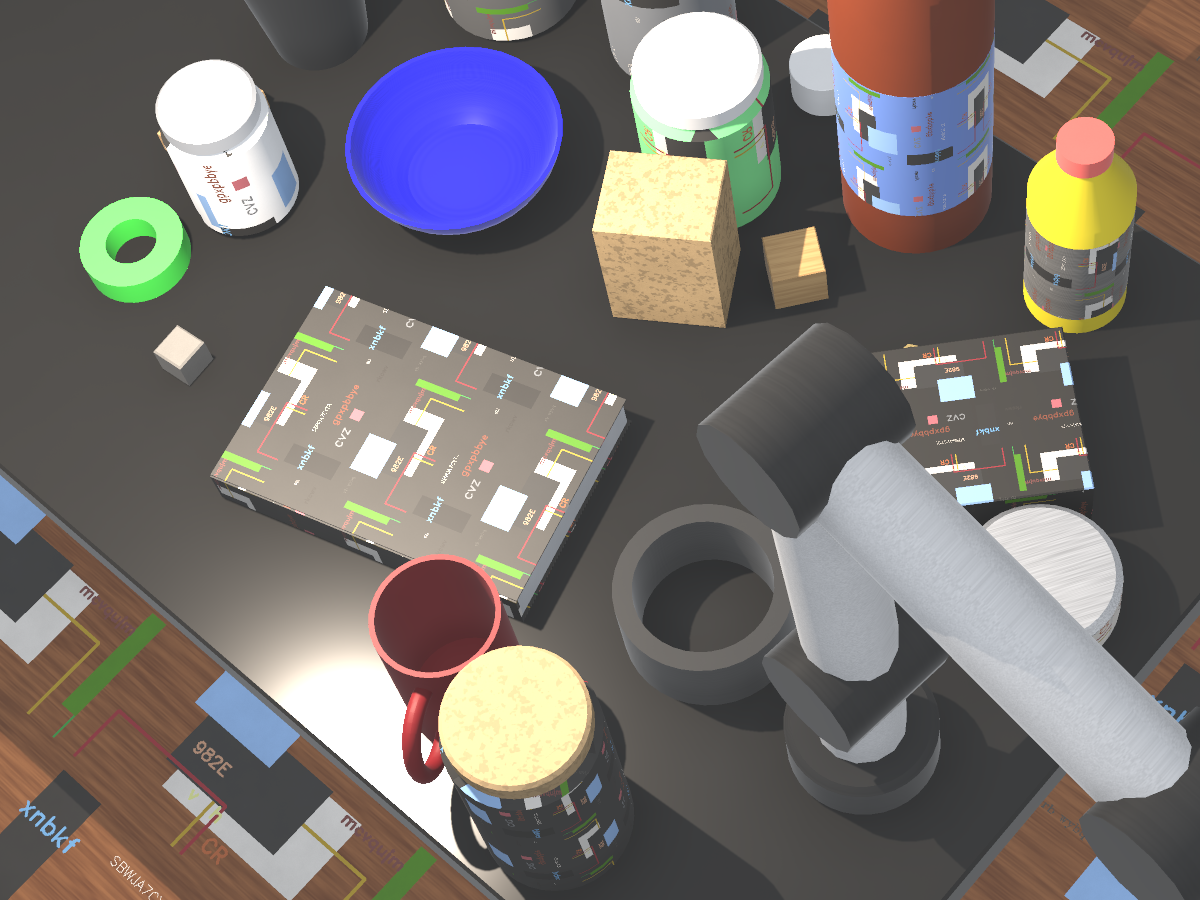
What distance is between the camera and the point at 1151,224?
2.27 metres

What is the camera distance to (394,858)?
2.08m

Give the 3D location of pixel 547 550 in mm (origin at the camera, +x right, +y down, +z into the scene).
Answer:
(-29, 56, 1366)

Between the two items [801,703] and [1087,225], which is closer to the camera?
[801,703]

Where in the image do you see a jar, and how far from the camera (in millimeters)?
(536, 767), 1162 millimeters

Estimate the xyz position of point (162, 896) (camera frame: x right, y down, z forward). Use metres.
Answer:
(-0.371, 0.378, 2.089)

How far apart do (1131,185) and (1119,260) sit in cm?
5.1

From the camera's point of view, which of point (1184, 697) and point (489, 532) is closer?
point (489, 532)

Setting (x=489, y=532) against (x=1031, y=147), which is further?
(x=1031, y=147)

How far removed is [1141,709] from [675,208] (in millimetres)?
469

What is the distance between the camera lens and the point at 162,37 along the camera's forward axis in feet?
5.22

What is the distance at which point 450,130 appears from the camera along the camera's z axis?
152.1cm

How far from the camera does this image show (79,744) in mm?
2165

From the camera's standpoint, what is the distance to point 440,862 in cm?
207.0

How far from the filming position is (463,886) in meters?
2.06

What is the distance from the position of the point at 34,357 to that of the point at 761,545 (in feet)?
1.55

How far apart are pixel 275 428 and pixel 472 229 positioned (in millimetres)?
165

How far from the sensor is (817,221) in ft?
4.79
